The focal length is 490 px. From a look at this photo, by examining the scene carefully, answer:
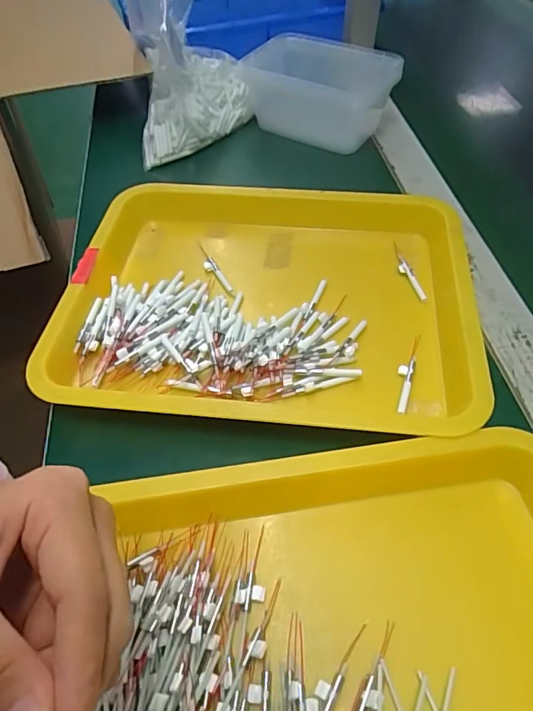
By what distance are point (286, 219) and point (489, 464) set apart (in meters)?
0.303

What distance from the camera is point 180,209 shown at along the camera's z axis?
0.501m

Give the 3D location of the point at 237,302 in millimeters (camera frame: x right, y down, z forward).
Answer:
(-25, -47, 435)

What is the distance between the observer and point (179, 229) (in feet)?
1.652

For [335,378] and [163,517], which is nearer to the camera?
[163,517]

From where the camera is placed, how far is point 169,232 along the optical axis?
0.503m

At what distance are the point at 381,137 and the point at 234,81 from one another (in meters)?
0.196

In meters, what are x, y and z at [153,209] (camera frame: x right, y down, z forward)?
(-0.114, -0.148, 0.498)

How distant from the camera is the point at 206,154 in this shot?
24.09 inches

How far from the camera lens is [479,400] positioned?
0.328 meters

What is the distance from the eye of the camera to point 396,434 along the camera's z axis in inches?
12.60

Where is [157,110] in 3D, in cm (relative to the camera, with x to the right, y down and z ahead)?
(-13.0, -29.0, 58.4)

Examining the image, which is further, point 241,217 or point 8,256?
point 8,256

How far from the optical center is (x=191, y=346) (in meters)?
0.394

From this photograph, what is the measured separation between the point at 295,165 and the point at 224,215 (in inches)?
6.54

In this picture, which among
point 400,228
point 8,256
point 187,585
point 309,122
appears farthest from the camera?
point 309,122

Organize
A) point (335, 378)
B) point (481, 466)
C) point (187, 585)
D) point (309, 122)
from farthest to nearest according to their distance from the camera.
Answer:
point (309, 122) > point (335, 378) > point (481, 466) > point (187, 585)

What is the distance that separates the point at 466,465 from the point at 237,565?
0.509ft

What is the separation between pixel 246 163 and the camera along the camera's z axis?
62.5 cm

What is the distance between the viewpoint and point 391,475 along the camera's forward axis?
0.314m

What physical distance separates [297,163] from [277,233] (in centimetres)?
16.9

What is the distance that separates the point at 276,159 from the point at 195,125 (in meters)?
0.107
